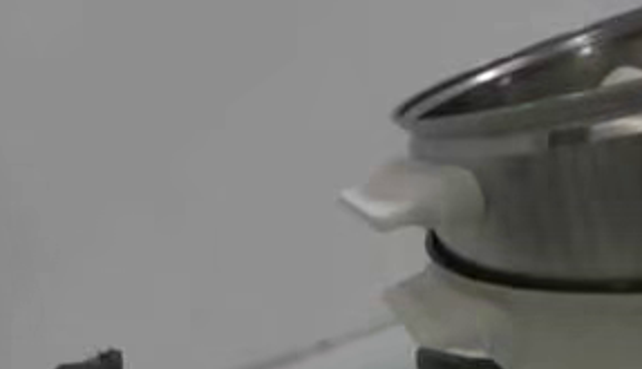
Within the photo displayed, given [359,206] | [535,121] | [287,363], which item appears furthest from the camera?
[287,363]

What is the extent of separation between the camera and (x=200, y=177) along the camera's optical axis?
0.66 m

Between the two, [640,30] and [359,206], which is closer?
[359,206]

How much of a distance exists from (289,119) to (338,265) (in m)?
0.14

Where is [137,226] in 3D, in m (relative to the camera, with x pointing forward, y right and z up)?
(0.654, -0.167, -0.038)

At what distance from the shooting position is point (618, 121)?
0.866ft

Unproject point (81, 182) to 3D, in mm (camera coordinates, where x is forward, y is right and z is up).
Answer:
(640, -215, 2)

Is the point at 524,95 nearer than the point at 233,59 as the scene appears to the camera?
Yes

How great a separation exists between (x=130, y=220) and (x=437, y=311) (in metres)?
0.38

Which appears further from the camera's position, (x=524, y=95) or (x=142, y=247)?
(x=142, y=247)

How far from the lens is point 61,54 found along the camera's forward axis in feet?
2.04

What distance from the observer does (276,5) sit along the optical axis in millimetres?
652

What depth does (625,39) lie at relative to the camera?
0.48m

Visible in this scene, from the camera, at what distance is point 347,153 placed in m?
0.68

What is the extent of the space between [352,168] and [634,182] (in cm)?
42.4

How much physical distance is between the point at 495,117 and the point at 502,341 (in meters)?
0.10

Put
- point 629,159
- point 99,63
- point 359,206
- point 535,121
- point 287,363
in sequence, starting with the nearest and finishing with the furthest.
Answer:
point 629,159
point 535,121
point 359,206
point 99,63
point 287,363

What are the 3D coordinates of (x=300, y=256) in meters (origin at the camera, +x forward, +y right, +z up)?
(0.684, -0.021, -0.066)

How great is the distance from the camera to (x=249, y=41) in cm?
65.1

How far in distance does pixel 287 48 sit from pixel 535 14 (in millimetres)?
226

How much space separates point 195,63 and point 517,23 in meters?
0.29

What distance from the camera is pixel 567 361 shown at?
30.8cm

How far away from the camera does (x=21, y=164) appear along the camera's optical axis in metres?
0.63
